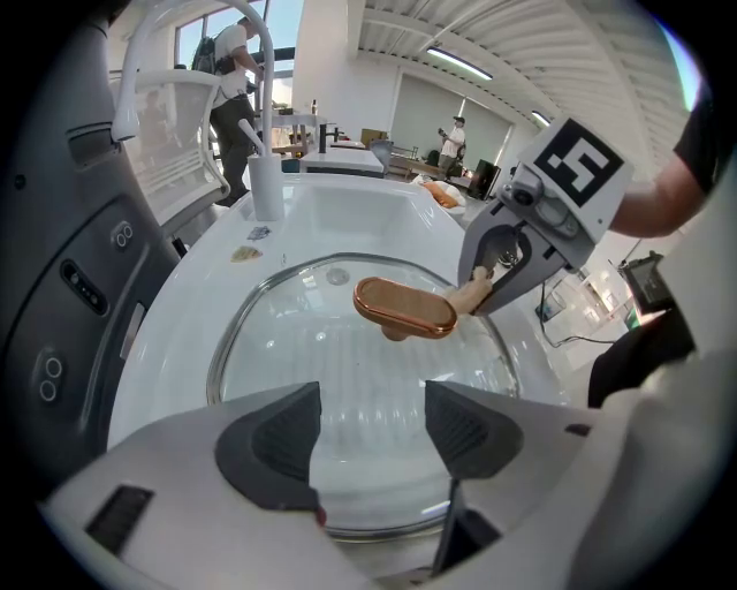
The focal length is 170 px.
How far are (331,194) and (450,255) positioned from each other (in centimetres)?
37.4

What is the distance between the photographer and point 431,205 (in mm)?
439

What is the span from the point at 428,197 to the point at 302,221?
37.9 centimetres

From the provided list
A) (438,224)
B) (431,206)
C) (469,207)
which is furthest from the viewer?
(469,207)

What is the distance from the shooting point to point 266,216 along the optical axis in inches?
10.83

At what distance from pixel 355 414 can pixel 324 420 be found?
3.2 cm

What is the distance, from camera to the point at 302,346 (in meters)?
0.196

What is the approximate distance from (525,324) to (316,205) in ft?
1.836

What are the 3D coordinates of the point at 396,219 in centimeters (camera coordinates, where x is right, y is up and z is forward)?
(8.9, 23.9, 51.3)

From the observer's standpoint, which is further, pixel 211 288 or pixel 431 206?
pixel 431 206

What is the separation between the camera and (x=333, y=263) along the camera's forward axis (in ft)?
0.832

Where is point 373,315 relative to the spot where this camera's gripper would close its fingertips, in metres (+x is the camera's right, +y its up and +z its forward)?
(-0.005, 0.041, 0.001)

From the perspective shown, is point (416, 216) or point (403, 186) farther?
point (403, 186)

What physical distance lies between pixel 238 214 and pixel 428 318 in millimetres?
352

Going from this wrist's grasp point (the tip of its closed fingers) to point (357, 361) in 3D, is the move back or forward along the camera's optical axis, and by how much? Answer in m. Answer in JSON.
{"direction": "forward", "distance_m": 0.087}

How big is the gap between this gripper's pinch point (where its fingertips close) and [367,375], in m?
0.085

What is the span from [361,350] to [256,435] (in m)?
0.169

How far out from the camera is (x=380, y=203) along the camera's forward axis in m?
0.487

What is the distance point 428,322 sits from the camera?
0.364 ft

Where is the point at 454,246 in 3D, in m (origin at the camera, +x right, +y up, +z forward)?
(0.172, 0.100, 0.318)

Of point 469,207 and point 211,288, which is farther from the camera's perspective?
point 469,207

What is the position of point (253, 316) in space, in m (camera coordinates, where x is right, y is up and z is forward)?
(-0.131, -0.024, 0.177)

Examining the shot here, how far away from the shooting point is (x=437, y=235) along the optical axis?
0.349 metres

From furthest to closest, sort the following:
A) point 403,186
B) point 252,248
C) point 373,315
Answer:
1. point 403,186
2. point 252,248
3. point 373,315

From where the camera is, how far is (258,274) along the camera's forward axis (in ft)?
0.682

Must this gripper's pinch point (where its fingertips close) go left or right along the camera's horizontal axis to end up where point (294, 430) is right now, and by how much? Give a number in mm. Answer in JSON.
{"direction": "left", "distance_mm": 40}

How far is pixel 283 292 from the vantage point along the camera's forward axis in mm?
213
